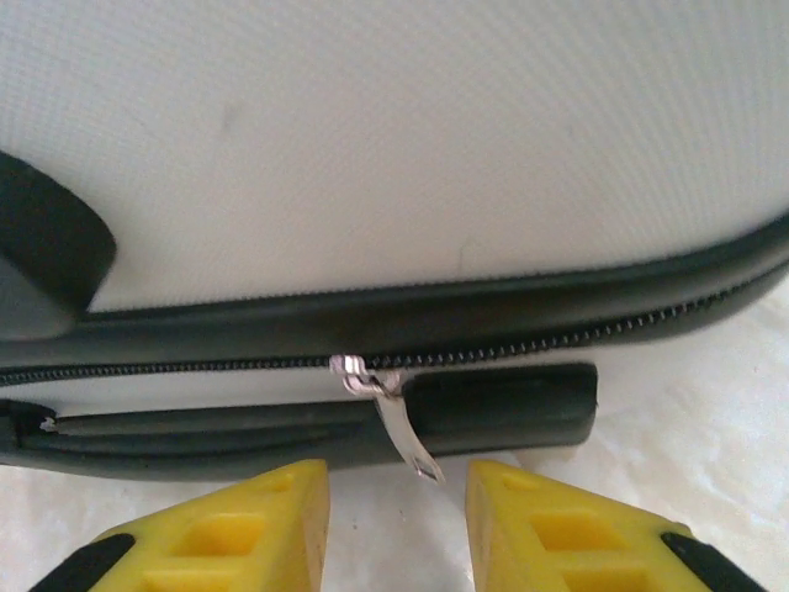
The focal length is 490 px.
Q1. The zipper slider at pixel (382, 385) stays put; if you carried the black zipper at pixel (600, 332) there, would you move it right or left across the image?
A1. left

Q2. Up or down: which image direction moves the gripper away from the zipper slider at pixel (382, 385)?
A2. down

